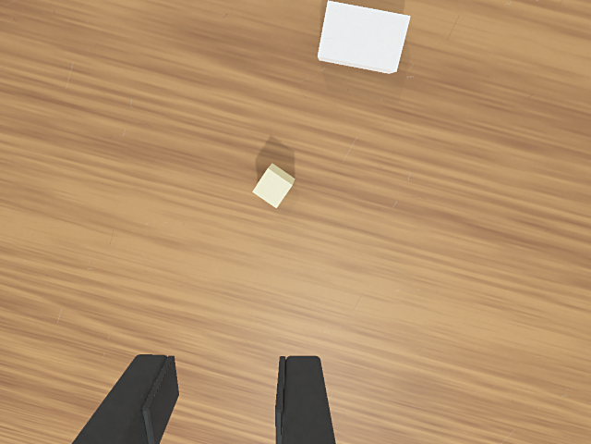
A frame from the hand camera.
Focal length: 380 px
Relative to the TCP, is point column 82, row 105 off to the right? (Y/N) N
how far ahead along the gripper direction is the block at pixel column 273, row 185
Give it in cm. A rough figure will do. 18 centimetres
How would the gripper need to translate, in its own coordinates, for its tips to touch the block at pixel column 362, row 37 in cm? A rough figure will do. right: 5 centimetres; up: 9 centimetres; forward: 16 centimetres
fingertips to point column 503, row 136, forward component along the gripper's pointing direction only in cm? A rough figure will do. 19 centimetres
